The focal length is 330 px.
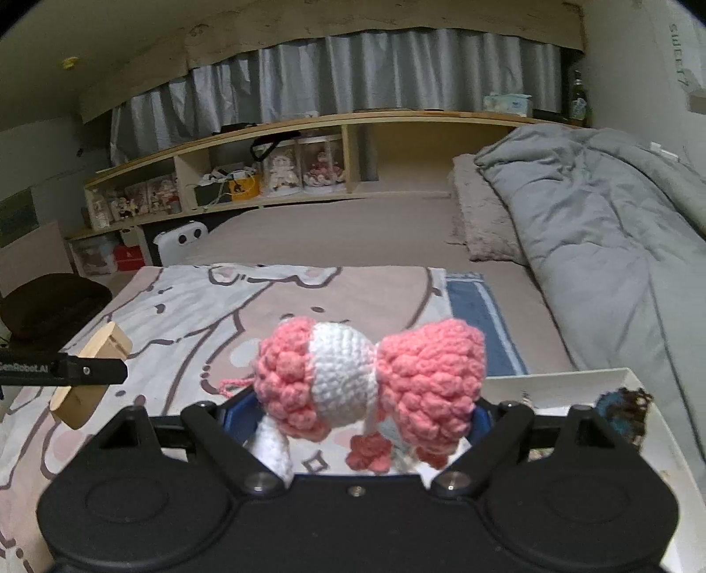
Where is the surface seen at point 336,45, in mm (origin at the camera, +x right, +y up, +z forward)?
(-103, 1087, 1047)

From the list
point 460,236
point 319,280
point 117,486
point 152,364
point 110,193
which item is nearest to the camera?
point 117,486

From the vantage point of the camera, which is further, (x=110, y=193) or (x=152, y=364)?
(x=110, y=193)

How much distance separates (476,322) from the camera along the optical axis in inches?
18.57

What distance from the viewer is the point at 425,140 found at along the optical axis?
1183 mm

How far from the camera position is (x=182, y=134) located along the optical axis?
133.6 cm

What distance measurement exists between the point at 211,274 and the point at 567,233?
2.371 ft

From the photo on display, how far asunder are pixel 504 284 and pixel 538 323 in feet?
0.471

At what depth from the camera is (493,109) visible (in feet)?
3.194

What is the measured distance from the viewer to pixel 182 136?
134.5 cm

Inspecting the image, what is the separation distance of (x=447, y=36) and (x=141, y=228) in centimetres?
159.8

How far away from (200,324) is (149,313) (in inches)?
5.56

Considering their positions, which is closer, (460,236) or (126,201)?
(460,236)

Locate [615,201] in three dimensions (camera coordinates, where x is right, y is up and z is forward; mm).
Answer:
(503, 208, 481)

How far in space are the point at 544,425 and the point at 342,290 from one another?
0.512 metres

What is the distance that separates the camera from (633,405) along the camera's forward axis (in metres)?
0.213

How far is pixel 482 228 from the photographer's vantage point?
0.714m

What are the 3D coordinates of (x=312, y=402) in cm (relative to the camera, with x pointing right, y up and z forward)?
(-1.6, -3.1, 10.3)

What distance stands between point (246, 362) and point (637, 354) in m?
0.516

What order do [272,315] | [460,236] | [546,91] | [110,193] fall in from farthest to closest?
1. [110,193]
2. [546,91]
3. [460,236]
4. [272,315]

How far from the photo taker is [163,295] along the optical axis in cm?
60.0

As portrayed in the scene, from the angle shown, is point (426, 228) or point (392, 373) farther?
point (426, 228)

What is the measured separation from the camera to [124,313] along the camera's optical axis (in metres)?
0.544
